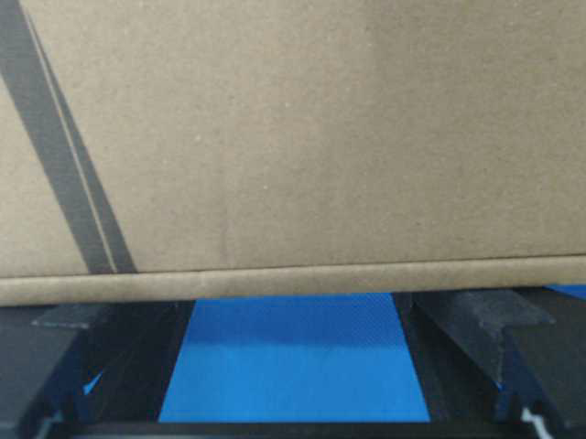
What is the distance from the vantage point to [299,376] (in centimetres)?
24.1

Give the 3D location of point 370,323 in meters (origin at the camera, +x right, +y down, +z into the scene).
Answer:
(0.032, 0.038, 0.236)

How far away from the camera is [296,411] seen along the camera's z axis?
0.24m

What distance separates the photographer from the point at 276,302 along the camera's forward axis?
0.771ft

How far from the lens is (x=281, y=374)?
241 millimetres

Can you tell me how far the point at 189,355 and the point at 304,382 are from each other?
48 mm

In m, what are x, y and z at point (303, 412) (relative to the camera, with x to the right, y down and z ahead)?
(0.006, 0.075, 0.244)

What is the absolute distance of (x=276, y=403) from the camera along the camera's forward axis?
243 mm

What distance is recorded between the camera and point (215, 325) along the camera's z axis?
9.32 inches

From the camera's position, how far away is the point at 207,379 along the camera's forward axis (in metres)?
0.24

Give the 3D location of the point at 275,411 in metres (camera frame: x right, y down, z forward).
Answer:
(-0.006, 0.075, 0.244)

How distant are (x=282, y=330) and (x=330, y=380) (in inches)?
1.12

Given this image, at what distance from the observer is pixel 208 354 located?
239mm

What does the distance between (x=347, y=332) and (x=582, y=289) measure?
0.09 m

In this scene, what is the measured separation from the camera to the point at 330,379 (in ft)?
0.79
